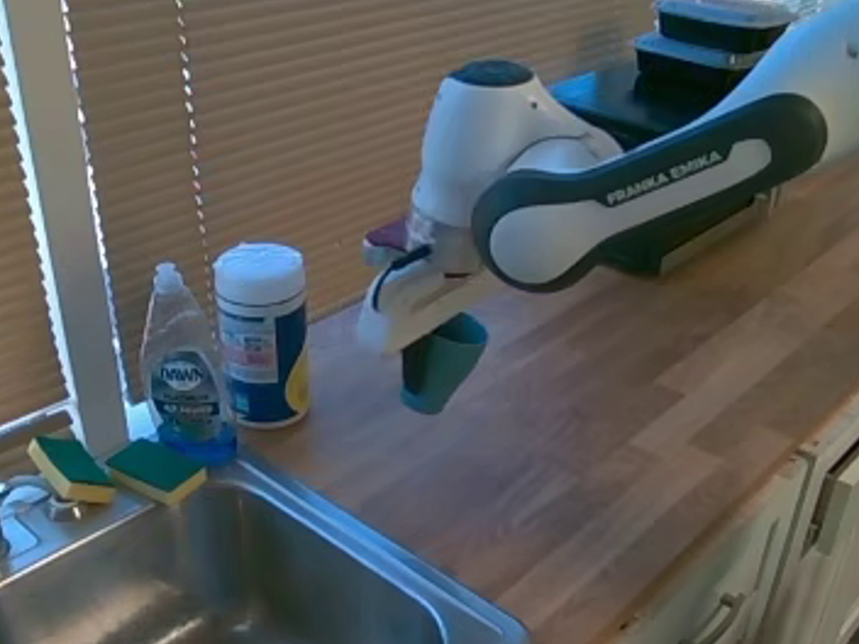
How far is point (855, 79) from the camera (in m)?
0.65
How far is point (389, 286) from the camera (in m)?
0.86
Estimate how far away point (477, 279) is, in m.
0.96
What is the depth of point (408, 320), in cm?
89.2
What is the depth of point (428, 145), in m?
0.82
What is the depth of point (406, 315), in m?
0.88
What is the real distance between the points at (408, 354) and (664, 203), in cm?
34.2
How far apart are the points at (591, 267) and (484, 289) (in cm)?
25.0
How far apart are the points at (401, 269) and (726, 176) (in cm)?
28.7
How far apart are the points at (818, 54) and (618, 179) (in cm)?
14.9
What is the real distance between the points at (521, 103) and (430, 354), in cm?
28.7
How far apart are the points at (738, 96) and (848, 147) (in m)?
0.08
